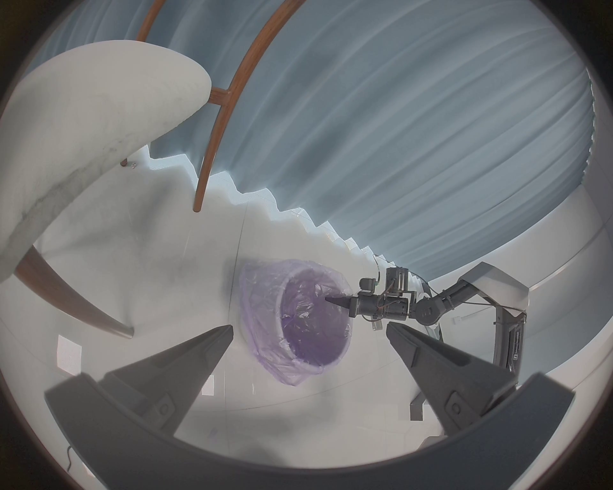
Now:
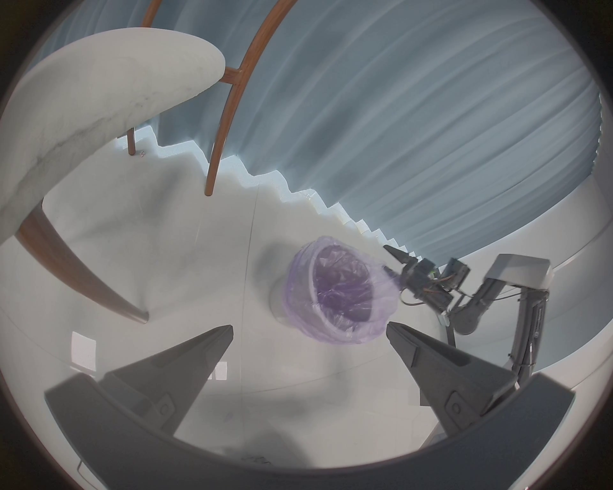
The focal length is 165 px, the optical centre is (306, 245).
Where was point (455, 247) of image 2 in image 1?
[445, 261]
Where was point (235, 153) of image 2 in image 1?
[226, 169]
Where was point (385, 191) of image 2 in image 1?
[373, 209]
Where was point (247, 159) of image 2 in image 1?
[237, 176]
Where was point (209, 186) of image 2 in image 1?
[197, 202]
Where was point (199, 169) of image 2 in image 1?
[189, 183]
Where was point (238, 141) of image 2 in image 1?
[228, 158]
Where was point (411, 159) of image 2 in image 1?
[399, 178]
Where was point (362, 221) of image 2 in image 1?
[351, 239]
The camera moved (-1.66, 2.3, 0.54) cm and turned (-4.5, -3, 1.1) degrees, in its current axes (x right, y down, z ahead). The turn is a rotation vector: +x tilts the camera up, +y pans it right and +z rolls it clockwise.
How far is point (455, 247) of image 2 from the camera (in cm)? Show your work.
Same point in image 1: (445, 261)
Lens distortion: too large to triangulate
Depth by eye ≈ 126.3 cm
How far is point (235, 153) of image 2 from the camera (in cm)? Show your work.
Same point in image 1: (226, 169)
Lens distortion: too large to triangulate
Depth by eye ≈ 59.9 cm
